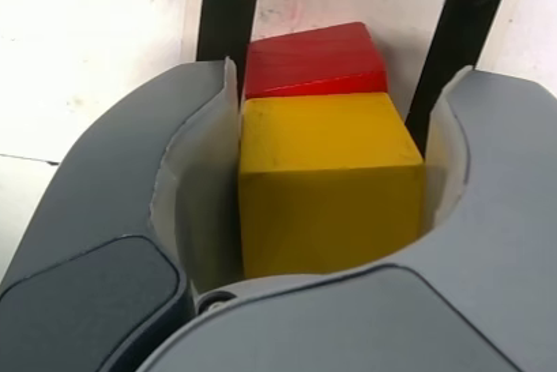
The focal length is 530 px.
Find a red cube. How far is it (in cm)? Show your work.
Location: (337, 59)
Edge pixels: (246, 63), (380, 56)
Size in pixels = √((380 - 246)² + (63 - 56)²) = 134 px
Real size ≈ 4.0 cm
Distance from the camera = focal length × real size / size in pixels = 530 × 4.0 / 134 = 15.8 cm
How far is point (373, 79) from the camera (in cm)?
14.4
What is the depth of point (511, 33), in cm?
17.9
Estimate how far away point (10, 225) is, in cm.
22.9
